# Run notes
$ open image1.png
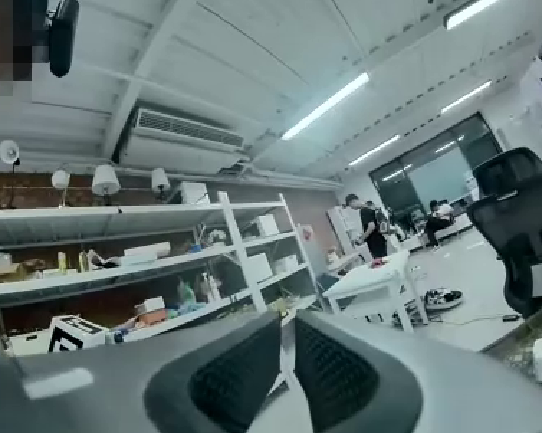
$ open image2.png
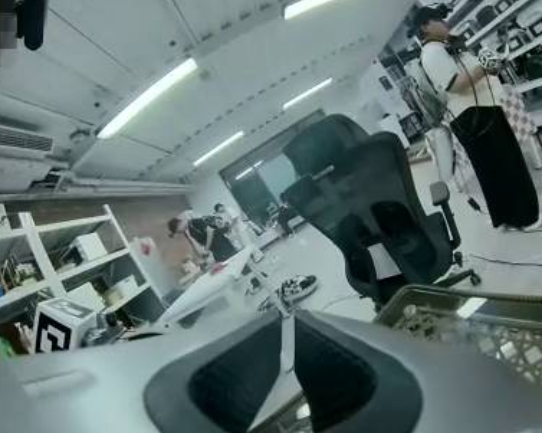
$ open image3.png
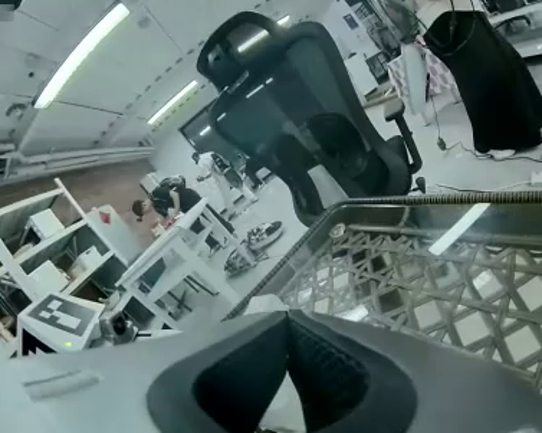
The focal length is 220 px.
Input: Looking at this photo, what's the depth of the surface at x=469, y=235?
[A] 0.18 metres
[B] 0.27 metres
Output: [A] 0.18 metres
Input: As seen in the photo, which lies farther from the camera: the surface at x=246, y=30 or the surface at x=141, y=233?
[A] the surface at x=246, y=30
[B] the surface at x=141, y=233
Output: [B] the surface at x=141, y=233
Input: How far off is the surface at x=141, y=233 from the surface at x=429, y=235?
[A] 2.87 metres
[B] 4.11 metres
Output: [B] 4.11 metres
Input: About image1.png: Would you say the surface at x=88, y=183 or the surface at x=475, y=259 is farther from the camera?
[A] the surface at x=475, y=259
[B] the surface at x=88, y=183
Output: [A] the surface at x=475, y=259
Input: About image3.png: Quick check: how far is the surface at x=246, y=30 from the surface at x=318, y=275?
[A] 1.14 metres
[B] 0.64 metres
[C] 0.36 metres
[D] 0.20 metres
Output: [B] 0.64 metres
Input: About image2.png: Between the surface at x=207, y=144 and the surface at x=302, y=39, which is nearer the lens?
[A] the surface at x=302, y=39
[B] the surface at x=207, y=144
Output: [A] the surface at x=302, y=39
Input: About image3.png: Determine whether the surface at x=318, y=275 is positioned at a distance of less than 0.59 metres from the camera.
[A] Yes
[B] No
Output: [A] Yes
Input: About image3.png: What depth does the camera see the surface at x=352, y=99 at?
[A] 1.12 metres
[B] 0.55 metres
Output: [B] 0.55 metres
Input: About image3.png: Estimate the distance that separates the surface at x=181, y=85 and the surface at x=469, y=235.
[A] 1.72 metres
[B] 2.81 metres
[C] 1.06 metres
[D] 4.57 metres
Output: [D] 4.57 metres
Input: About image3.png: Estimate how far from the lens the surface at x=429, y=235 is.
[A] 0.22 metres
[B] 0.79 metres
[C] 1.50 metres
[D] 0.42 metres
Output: [A] 0.22 metres
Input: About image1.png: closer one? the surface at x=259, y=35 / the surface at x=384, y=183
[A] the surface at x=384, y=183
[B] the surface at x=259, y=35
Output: [B] the surface at x=259, y=35
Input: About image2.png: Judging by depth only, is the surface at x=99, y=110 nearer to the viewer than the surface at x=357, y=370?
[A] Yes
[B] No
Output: [B] No
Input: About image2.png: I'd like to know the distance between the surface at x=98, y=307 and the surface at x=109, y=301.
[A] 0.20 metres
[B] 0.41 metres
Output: [A] 0.20 metres
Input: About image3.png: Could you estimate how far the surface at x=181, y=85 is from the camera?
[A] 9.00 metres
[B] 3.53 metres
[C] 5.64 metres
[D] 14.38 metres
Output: [B] 3.53 metres
